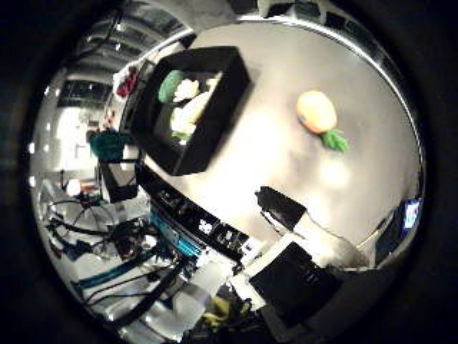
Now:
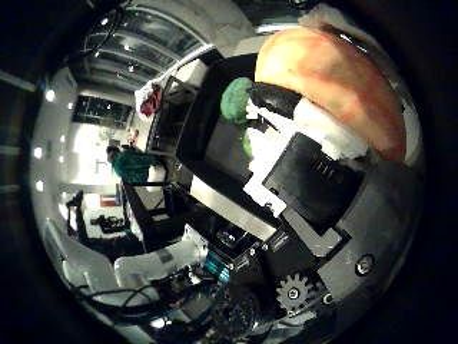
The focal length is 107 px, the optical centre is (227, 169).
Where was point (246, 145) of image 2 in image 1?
[173, 121]
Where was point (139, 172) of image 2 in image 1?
[114, 151]
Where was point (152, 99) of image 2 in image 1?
[127, 82]
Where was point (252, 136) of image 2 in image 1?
[176, 114]
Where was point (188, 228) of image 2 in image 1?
[140, 189]
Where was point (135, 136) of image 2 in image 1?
[111, 117]
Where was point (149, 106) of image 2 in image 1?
[124, 89]
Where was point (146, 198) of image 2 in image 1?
[120, 175]
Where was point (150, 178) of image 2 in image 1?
[125, 156]
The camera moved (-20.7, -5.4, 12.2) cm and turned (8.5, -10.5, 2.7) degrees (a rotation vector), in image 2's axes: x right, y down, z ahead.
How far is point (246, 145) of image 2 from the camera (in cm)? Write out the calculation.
In image 1: (173, 121)
Lens distortion: too large to triangulate
Depth: about 29.9 cm
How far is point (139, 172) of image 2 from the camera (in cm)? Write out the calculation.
In image 1: (114, 151)
Lens distortion: too large to triangulate
Depth: about 151.7 cm
